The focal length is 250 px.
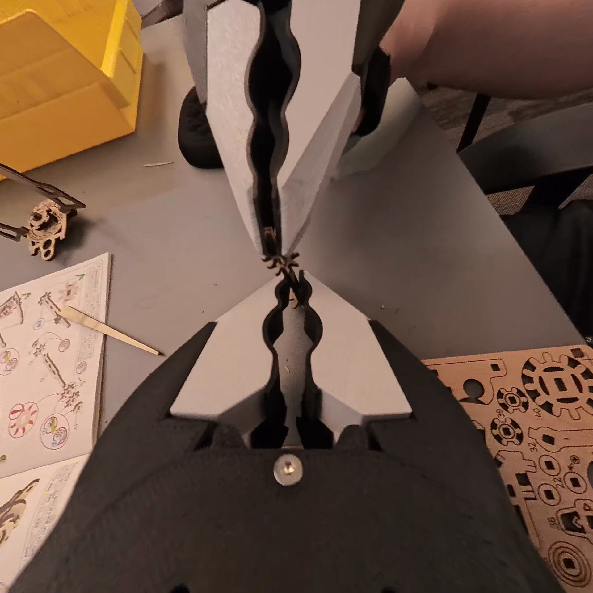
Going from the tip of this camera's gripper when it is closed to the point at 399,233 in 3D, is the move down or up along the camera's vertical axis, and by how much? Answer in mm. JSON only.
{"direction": "up", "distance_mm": 29}

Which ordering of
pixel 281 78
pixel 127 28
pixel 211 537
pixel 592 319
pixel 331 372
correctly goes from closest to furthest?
pixel 211 537 → pixel 331 372 → pixel 281 78 → pixel 592 319 → pixel 127 28

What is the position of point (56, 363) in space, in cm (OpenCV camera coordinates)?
(-17.8, 5.0, 18.5)

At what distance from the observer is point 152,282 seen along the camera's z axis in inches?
7.79

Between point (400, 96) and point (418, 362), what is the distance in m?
0.253

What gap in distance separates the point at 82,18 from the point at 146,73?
3.75 inches

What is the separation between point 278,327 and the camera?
0.355 feet

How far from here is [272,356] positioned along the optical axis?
0.265 feet

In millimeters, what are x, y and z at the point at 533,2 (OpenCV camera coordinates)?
(158, -196, 166)

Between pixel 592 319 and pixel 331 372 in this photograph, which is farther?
pixel 592 319

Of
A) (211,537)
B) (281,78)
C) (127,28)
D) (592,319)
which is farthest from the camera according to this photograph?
(127,28)

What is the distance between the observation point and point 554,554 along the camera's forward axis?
0.328 ft

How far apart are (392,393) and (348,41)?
11.3 centimetres

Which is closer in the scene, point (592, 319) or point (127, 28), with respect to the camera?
point (592, 319)

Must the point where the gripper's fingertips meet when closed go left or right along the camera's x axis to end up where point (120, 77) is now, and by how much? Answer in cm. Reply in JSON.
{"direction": "left", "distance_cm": 17.8}

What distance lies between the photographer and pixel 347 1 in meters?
0.083

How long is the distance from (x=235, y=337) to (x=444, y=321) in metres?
0.121

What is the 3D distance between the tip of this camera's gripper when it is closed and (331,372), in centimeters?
8.7

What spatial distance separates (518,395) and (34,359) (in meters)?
0.316

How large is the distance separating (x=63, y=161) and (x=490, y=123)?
149.1 centimetres

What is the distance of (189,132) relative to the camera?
0.234 meters

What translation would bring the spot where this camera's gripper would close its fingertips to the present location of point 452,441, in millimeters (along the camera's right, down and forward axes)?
(37, 48, -95)

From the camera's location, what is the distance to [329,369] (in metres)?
0.076

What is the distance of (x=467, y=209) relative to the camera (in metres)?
0.168

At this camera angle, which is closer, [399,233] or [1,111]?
[399,233]

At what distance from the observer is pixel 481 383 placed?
0.127 metres

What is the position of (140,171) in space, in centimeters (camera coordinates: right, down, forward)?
(-16.0, -12.9, 25.6)
